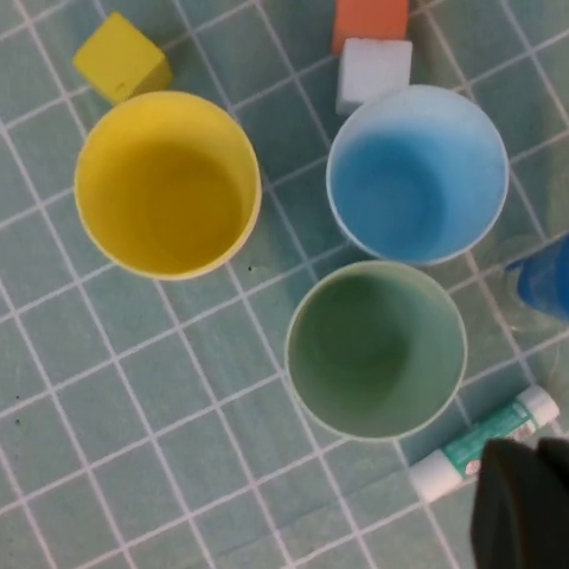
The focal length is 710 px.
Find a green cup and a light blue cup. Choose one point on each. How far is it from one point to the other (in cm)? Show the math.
Green cup: at (376, 346), depth ~ 37.5 cm
Light blue cup: at (419, 172), depth ~ 37.3 cm
Offset in the image plane ~ 9.3 cm
Depth offset = 37.5 - 37.3 = 0.2 cm
Total distance = sqrt(offset in the image plane**2 + depth offset**2) = sqrt(9.3**2 + 0.2**2) = 9.3 cm
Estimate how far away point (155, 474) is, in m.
0.386
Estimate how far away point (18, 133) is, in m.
0.391
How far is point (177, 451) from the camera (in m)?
0.385
